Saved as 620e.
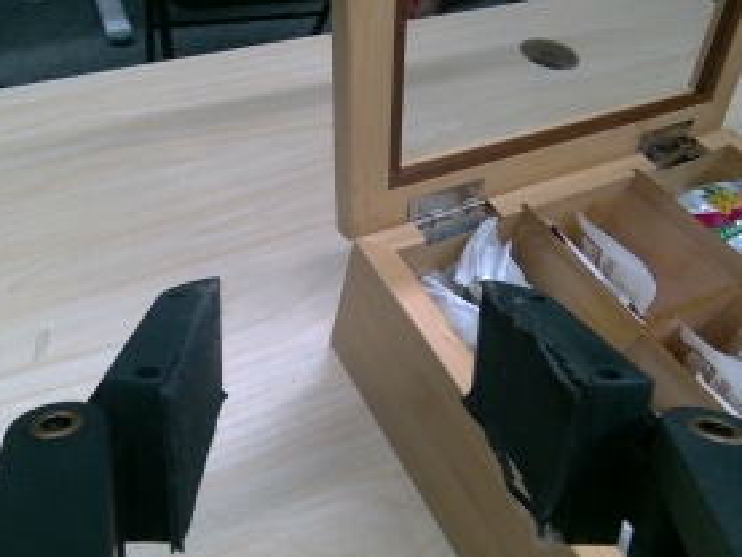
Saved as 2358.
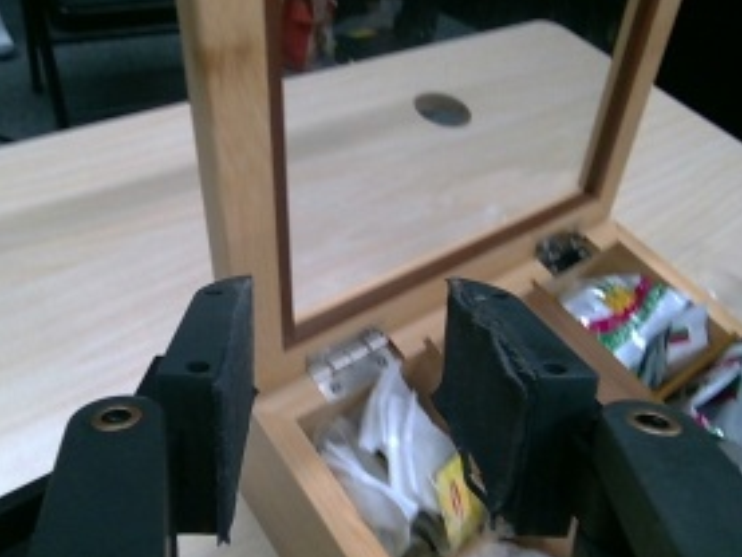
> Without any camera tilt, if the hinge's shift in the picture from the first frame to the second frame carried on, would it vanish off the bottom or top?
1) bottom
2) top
1
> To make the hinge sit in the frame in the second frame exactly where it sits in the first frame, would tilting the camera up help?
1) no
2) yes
1
